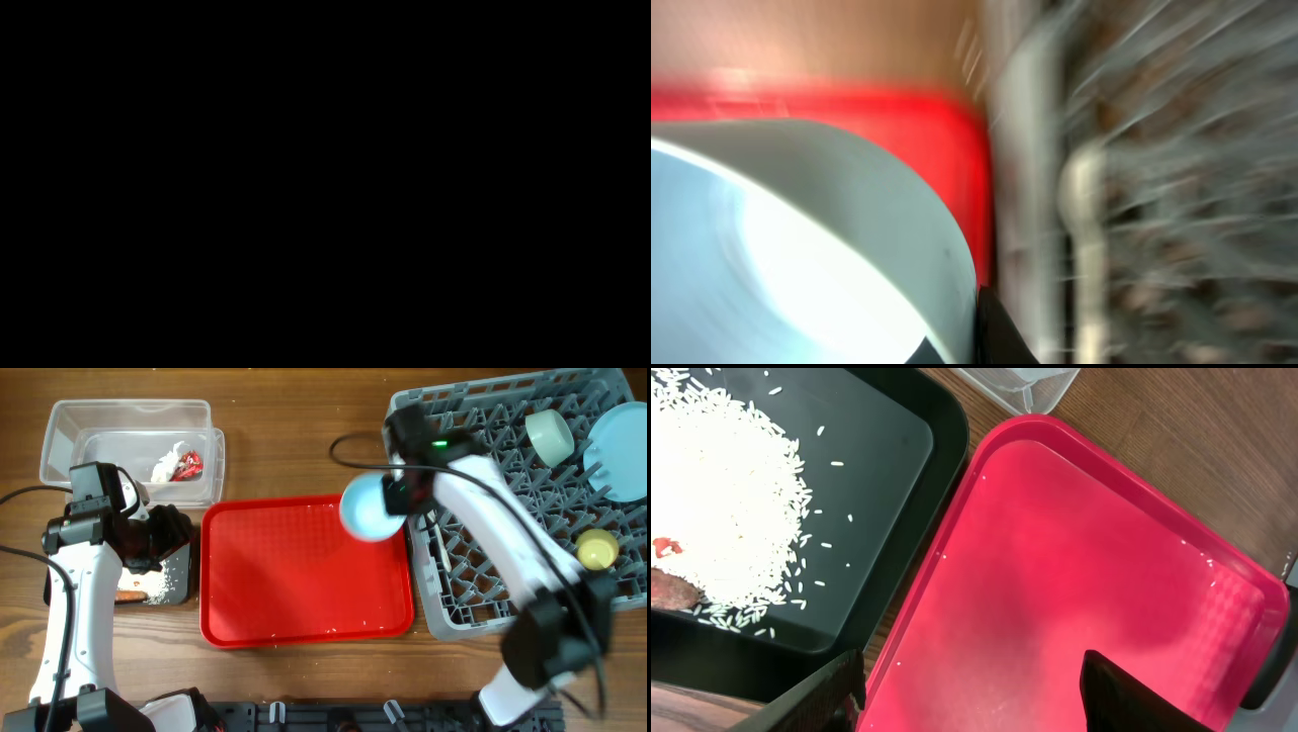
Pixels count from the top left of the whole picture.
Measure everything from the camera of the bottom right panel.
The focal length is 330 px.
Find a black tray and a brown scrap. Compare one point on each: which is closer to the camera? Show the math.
Black tray: pixel (888, 429), depth: about 19.3 cm
Brown scrap: pixel (671, 587), depth: about 16.5 cm
Comparison: 16.5 < 19.3
Closer to the camera: brown scrap
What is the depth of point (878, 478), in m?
0.198
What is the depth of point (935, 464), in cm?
19.7
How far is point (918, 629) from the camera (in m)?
0.231
